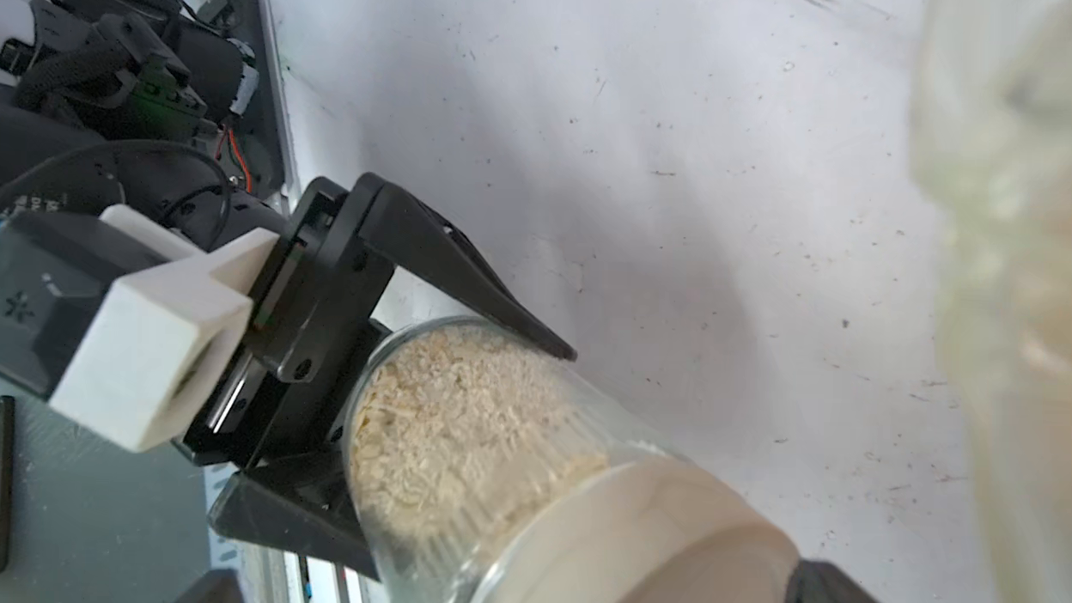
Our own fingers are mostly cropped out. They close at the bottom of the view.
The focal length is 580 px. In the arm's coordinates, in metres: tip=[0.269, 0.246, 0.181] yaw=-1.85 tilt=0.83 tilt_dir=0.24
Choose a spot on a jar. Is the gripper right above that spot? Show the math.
Jar: at (581, 573)
Spot straight below the gripper: (535, 589)
Gap right in the image: about 0.008 m
Gap up in the image: about 0.002 m
Image right, in the arm's axes = (cos(yaw), sin(yaw)) = (cos(-1.85), sin(-1.85)) = (-0.276, -0.961)
Image up, in the arm's axes = (-sin(yaw), cos(yaw)) = (0.961, -0.276)
Move = gap right * image right + gap up * image up = 0.008 * (-0.276, -0.961) + 0.002 * (0.961, -0.276) = (0.000, -0.008) m
New position = tip + move = (0.269, 0.246) + (0.000, -0.008) = (0.269, 0.238) m
Length of the move = sqrt(0.000^2 + (-0.008)^2) = 0.008 m
Lined up (within 0.02 m)? 0.008 < 0.02, so yes
